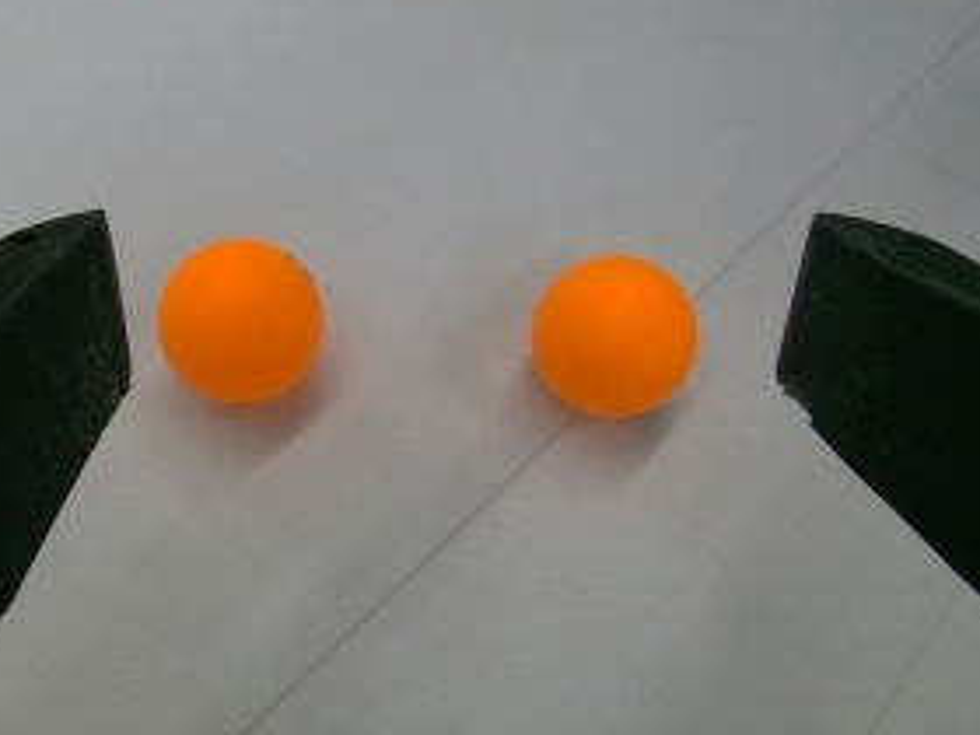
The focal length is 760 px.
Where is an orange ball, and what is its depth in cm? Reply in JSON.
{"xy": [239, 320], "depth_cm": 17.1}
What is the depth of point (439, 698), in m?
0.16
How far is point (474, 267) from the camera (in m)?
0.22
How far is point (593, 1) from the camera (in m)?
0.29
